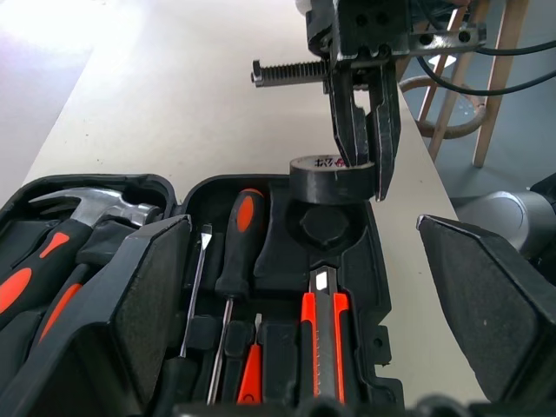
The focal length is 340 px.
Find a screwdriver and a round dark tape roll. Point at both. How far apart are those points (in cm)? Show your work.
Screwdriver: at (244, 232), depth: about 23.3 cm
Round dark tape roll: at (321, 180), depth: about 18.6 cm
Offset in the image plane: about 5.6 cm
Depth offset = 23.3 - 18.6 = 4.7 cm
Straight-line distance = sqrt(offset in the image plane^2 + depth offset^2) = sqrt(5.6^2 + 4.7^2) = 7.3 cm
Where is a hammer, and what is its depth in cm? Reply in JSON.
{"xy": [29, 287], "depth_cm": 21.3}
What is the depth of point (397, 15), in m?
0.16
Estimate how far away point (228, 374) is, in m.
0.18
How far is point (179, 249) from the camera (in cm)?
9.5
